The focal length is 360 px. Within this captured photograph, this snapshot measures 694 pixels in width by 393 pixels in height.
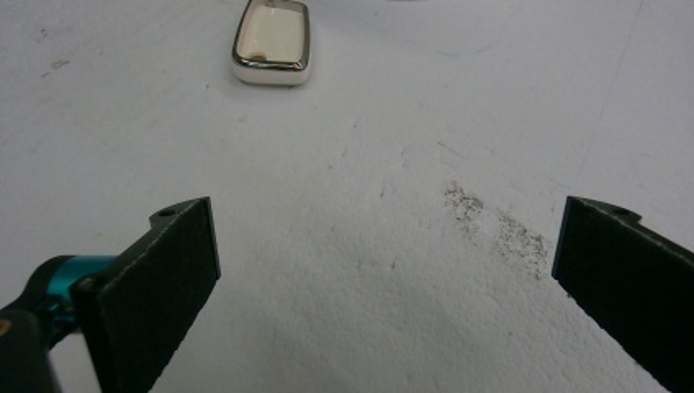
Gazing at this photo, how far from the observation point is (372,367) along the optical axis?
0.121 m

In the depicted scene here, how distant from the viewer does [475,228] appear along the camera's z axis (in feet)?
0.497

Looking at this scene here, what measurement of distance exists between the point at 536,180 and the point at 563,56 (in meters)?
0.104

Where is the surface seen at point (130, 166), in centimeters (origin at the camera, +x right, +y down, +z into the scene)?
(-9.6, -1.4, 15.7)

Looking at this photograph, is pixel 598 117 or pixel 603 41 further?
pixel 603 41

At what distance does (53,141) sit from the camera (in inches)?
6.38

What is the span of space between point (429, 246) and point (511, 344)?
46 mm

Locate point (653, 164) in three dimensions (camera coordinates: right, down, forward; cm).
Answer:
(15.4, -1.6, 17.6)

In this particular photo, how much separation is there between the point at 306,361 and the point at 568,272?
3.35 inches

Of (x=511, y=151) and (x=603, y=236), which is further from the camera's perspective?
(x=511, y=151)

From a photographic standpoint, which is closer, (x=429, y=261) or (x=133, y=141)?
(x=429, y=261)

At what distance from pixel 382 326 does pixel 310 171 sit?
0.074m

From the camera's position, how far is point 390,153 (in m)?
0.170

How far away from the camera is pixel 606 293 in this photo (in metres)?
0.078

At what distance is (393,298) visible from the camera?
0.439 feet

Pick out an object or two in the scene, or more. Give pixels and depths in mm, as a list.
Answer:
- fob [272,43]: 189 mm

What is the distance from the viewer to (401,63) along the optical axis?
0.205 metres

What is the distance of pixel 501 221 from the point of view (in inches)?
6.06
